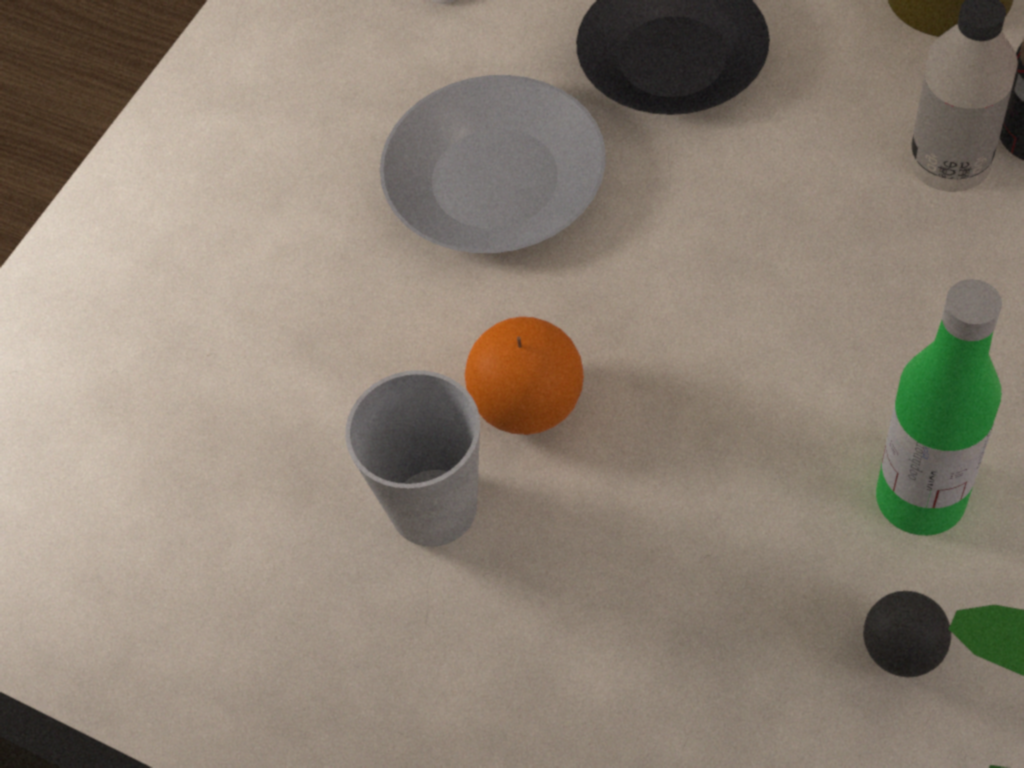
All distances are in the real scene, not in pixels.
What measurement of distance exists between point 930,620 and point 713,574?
0.149 meters

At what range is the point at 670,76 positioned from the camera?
4.336 feet

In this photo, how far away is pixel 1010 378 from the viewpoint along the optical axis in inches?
45.62

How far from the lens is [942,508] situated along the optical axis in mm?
1069

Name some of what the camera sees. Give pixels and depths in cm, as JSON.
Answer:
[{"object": "bottle", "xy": [943, 417], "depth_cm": 98.0}, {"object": "plate", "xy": [672, 52], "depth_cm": 133.5}]

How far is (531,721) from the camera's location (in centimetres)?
105.8

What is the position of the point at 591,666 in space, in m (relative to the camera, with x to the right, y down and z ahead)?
(0.051, 0.182, 1.074)

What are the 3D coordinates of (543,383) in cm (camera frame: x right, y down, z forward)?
(2.1, 0.0, 111.1)

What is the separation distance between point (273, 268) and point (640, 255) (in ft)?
0.906

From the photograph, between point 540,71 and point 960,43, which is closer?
point 960,43

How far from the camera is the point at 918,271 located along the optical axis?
3.973 feet

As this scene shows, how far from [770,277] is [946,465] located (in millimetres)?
249

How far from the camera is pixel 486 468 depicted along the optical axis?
115.6 centimetres

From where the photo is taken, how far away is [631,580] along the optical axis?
110.3cm

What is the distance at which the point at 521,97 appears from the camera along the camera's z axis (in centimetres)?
130.7

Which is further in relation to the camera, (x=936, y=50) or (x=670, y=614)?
(x=936, y=50)

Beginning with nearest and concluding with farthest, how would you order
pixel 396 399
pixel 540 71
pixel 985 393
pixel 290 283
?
pixel 985 393, pixel 396 399, pixel 290 283, pixel 540 71

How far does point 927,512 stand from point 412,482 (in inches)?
13.56
